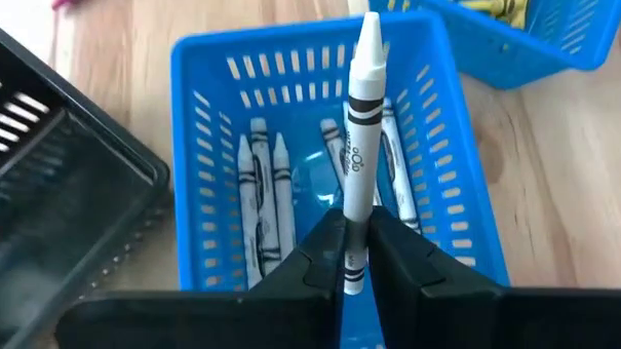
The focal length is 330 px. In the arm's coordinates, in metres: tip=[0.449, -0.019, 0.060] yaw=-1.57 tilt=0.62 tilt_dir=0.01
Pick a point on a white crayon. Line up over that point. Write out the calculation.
White crayon: at (358, 133)
Going straight down, the gripper lands at: (346, 237)
Error right in the picture ≈ -0.001 m
Error up in the picture ≈ 0.018 m
Picture right, in the arm's axes = (cos(yaw), sin(yaw)) = (cos(-1.57), sin(-1.57)) = (0.001, -1.000)
Picture up, in the arm's axes = (-sin(yaw), cos(yaw)) = (1.000, 0.001)
Move = error right * picture right + error up * picture up = -0.001 * (0.001, -1.000) + 0.018 * (1.000, 0.001) = (0.018, 0.001) m
Goal = tip + move = (0.449, -0.019) + (0.018, 0.001) = (0.467, -0.018) m
Length of the move = sqrt(0.018^2 + 0.001^2) = 0.018 m
Already lined up (within 0.02 m)? 0.018 < 0.02, so yes
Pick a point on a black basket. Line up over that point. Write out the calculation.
Black basket: at (56, 164)
Going straight down, the gripper lands at: (346, 237)
Error right in the picture ≈ -0.156 m
Error up in the picture ≈ 0.039 m
Picture right, in the arm's axes = (cos(yaw), sin(yaw)) = (cos(-1.57), sin(-1.57)) = (0.001, -1.000)
Picture up, in the arm's axes = (-sin(yaw), cos(yaw)) = (1.000, 0.001)
Move = error right * picture right + error up * picture up = -0.156 * (0.001, -1.000) + 0.039 * (1.000, 0.001) = (0.039, 0.156) m
Goal = tip + move = (0.449, -0.019) + (0.039, 0.156) = (0.488, 0.137) m
Length of the move = sqrt(0.039^2 + 0.156^2) = 0.161 m
Already lined up (within 0.02 m)? 0.161 >= 0.02, so no
